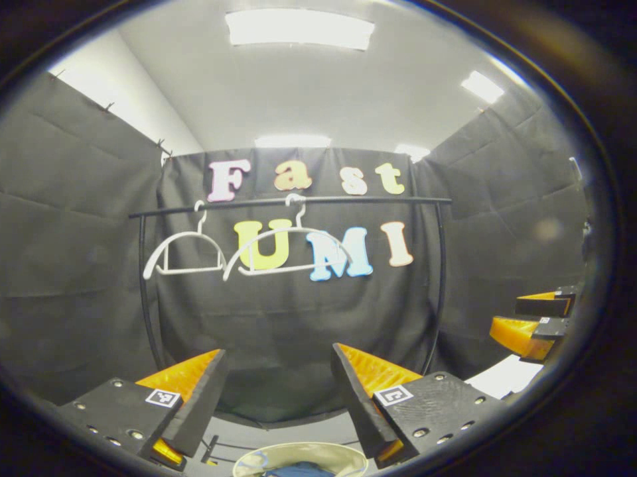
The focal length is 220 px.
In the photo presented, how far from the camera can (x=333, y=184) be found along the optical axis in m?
1.306

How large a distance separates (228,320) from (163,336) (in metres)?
0.437

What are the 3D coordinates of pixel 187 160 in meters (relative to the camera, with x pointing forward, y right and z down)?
(1.160, -0.869, -0.624)

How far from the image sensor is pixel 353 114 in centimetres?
226.1

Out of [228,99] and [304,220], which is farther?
[228,99]

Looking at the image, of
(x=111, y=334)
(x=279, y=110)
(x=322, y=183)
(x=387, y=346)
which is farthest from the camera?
(x=279, y=110)

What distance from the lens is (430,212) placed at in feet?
3.796

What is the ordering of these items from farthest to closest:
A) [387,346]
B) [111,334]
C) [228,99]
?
[228,99] > [387,346] > [111,334]

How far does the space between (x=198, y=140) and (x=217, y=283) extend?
2749mm

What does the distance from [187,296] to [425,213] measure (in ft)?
4.781

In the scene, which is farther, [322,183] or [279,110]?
[279,110]

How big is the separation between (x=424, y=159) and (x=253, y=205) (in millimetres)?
1371

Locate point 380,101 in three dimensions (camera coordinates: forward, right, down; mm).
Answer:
(1947, 849, -1827)

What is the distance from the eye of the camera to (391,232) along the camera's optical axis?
3.908ft

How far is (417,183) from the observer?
124.2 centimetres

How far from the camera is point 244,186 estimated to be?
1216 millimetres

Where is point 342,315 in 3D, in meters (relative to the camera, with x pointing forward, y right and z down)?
(1.050, 0.138, 0.453)

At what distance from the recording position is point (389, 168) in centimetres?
130.2

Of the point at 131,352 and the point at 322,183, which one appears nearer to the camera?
the point at 131,352

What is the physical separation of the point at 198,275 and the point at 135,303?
0.406m

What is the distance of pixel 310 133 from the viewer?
8.761ft

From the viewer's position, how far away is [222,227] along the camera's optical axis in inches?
44.32

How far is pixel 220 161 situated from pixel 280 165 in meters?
0.405
